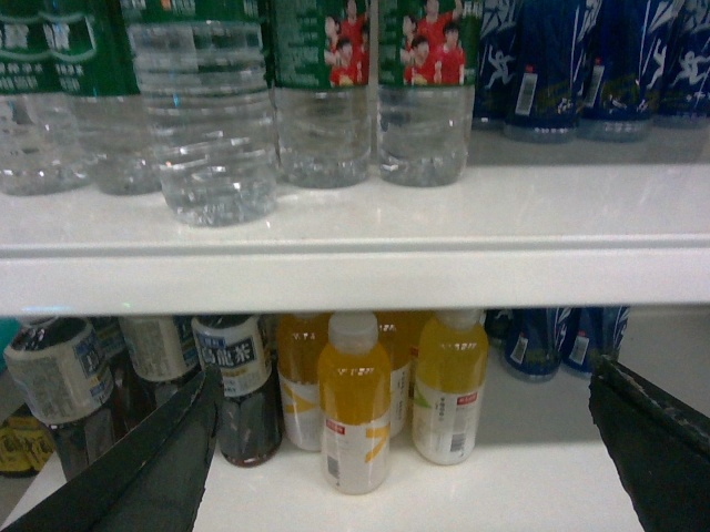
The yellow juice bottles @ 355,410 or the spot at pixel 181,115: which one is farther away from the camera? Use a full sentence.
As for the yellow juice bottles @ 355,410 and the spot at pixel 181,115, the farther away is the yellow juice bottles @ 355,410.

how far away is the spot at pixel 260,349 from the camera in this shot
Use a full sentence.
The z-distance from the camera to the spot at pixel 260,349 is 39.5cm.

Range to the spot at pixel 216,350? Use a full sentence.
In this image, the depth of the spot at pixel 216,350 is roughly 37.4cm.

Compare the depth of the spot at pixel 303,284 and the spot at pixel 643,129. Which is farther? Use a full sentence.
Checking the spot at pixel 303,284 against the spot at pixel 643,129, the farther from the camera turns out to be the spot at pixel 643,129.

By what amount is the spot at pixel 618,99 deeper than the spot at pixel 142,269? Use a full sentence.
The spot at pixel 618,99 is more remote from the camera than the spot at pixel 142,269 by 18.7cm.

